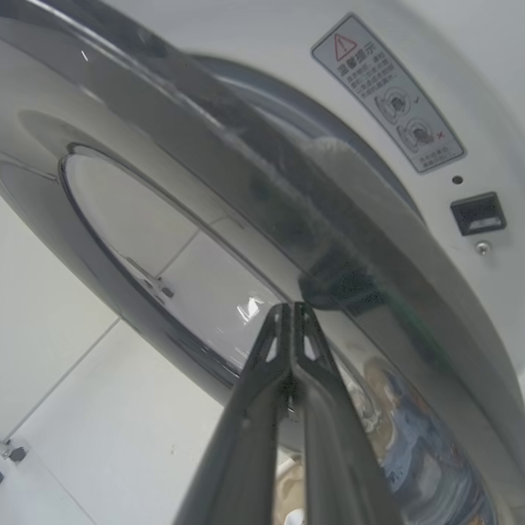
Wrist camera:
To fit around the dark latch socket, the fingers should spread two centimetres.
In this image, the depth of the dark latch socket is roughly eighteen centimetres.
